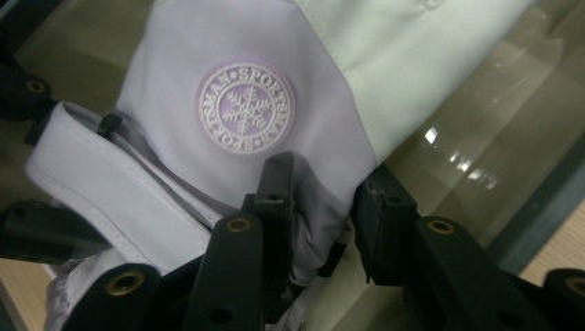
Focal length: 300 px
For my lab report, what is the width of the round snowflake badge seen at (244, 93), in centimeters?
Looks like 2.7 centimeters.

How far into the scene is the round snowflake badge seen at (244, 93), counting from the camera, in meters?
Estimated at 0.085 meters.

